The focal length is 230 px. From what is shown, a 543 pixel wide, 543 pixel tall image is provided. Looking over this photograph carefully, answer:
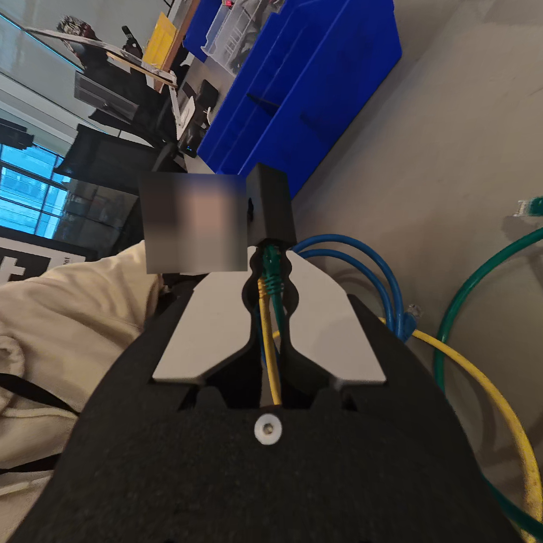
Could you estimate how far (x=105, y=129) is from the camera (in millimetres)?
4002

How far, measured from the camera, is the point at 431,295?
0.195 meters

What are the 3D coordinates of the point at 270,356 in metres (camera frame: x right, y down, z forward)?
(-0.001, 0.051, 0.136)

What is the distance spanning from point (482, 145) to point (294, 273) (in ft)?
0.737

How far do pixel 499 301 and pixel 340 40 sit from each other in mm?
293

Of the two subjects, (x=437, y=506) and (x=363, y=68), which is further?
(x=363, y=68)

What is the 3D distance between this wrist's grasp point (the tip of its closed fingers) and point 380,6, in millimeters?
305

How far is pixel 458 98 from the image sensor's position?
0.223 m

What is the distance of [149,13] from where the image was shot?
3.387m

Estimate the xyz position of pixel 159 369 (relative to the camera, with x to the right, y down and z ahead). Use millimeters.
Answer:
(-32, 28, 65)

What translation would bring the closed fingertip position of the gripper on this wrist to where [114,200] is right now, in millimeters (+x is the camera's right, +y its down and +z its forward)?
(-2941, -1333, 4139)

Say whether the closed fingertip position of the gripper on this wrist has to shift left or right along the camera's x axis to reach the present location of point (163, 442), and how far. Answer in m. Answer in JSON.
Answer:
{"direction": "left", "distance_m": 0.021}

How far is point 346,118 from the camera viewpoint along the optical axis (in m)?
0.307

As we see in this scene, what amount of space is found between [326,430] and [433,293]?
19.3cm

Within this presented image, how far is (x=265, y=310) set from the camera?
142mm

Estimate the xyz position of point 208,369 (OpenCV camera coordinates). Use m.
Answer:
(-0.018, 0.028, 0.065)

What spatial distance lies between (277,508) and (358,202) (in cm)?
28.2

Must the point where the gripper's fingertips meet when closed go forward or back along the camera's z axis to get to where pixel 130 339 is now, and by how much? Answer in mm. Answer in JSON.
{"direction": "forward", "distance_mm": 274}

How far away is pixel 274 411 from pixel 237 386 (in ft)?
0.083

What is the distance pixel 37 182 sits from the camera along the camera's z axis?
3.856 meters

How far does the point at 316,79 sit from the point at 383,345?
305 mm

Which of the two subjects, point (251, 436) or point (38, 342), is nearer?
point (251, 436)

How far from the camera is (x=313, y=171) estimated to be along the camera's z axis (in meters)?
0.340

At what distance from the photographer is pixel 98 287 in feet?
1.324

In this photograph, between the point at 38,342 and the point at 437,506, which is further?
the point at 38,342

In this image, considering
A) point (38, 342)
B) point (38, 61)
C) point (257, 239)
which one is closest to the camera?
point (257, 239)

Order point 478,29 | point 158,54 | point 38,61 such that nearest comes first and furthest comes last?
point 478,29 < point 158,54 < point 38,61
